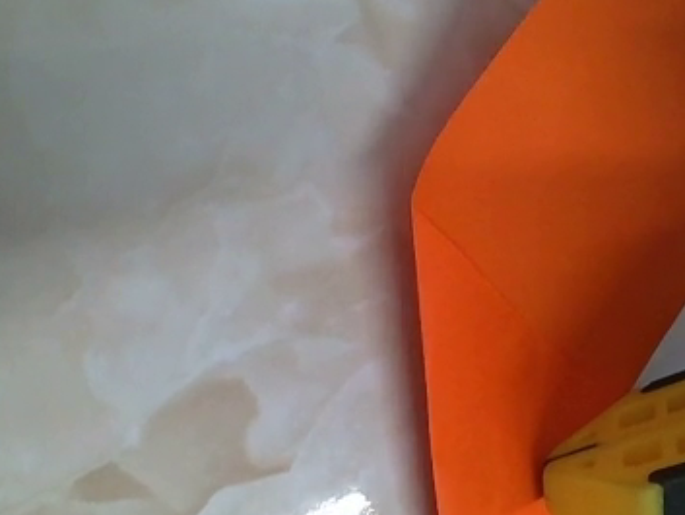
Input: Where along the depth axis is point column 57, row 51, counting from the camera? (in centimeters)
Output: It's roughly 14.2 cm from the lens.
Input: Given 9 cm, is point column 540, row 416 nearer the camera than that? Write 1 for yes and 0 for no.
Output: 0
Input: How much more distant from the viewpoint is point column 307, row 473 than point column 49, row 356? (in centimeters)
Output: Looks like 3.0 cm.
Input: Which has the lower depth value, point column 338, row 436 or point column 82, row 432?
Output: Point column 82, row 432 is in front.
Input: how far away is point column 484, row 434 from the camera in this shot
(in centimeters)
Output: About 19.3 cm.
